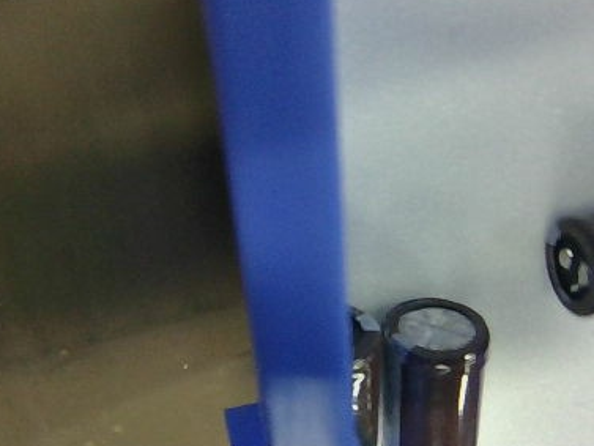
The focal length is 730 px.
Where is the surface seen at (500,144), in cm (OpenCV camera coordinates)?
(7.7, -3.0, 28.2)

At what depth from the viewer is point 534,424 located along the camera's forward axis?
1.210 feet

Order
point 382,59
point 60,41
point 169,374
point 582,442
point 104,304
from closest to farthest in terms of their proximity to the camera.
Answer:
point 60,41 < point 382,59 < point 104,304 < point 169,374 < point 582,442

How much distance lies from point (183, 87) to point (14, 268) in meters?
0.090

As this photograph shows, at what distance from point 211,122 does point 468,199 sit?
0.347 feet

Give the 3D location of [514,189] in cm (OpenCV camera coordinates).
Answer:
(8.5, -1.3, 29.3)

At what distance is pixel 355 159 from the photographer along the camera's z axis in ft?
0.894

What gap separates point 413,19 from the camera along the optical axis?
251 mm

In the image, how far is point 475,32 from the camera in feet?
0.847

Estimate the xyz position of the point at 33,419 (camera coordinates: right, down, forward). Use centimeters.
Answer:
(-10.9, 8.2, 29.5)

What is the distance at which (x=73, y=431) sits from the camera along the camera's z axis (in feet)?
1.001

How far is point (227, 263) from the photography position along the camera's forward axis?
11.53 inches

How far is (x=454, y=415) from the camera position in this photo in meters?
0.273

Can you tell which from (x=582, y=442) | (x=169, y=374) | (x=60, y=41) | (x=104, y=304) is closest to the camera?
(x=60, y=41)

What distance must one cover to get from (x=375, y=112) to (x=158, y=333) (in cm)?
12.5

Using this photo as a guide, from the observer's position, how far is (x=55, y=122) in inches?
9.48

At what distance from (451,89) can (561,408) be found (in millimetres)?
187

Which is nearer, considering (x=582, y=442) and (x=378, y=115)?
(x=378, y=115)

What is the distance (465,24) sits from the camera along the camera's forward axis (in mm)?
256

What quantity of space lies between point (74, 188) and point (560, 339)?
8.91 inches

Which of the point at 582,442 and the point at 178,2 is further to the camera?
the point at 582,442

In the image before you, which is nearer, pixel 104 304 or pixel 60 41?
pixel 60 41

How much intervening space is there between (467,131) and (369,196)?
43 mm
